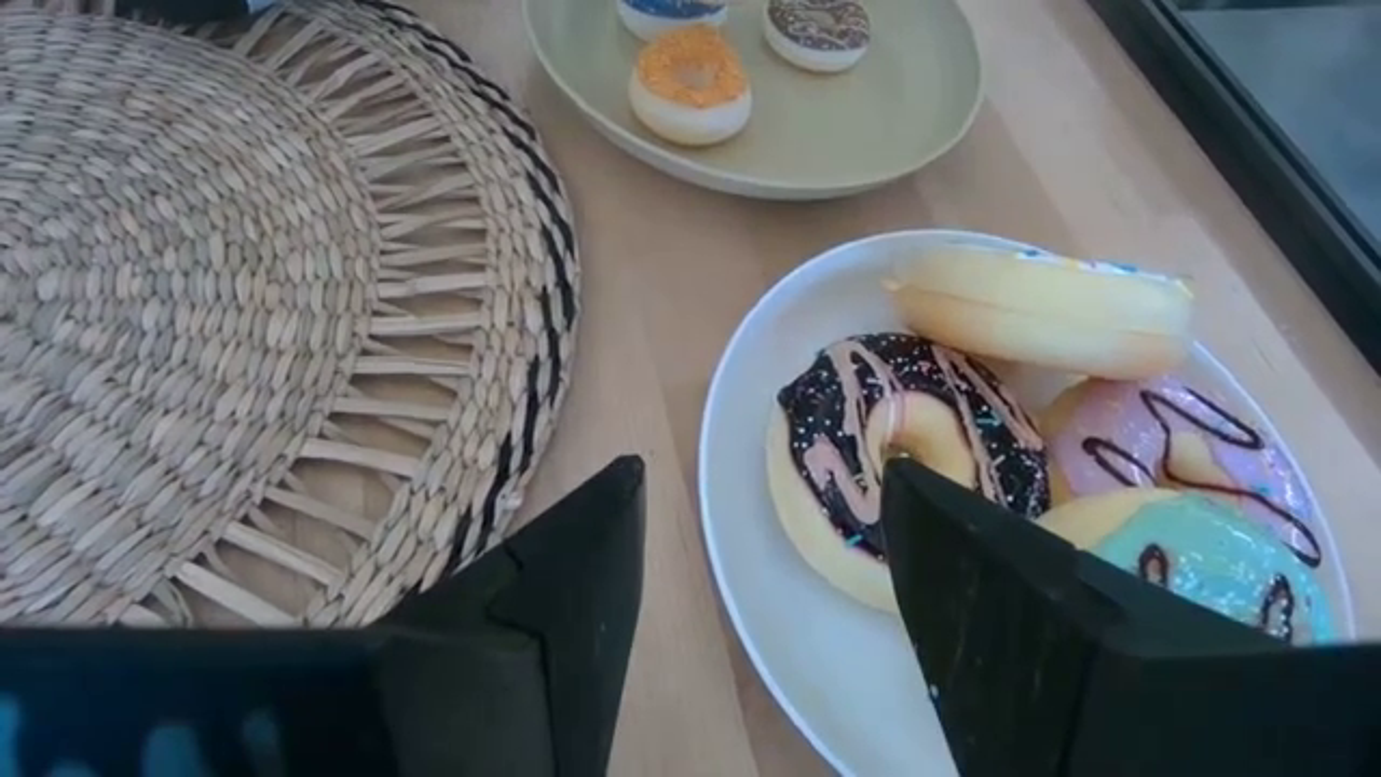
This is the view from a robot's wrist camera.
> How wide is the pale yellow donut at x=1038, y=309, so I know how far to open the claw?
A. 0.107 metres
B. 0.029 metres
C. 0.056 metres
B.
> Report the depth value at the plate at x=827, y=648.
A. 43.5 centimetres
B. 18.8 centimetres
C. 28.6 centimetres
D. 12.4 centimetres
B.
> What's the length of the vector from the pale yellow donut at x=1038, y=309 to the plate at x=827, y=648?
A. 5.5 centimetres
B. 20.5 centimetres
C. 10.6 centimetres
C.
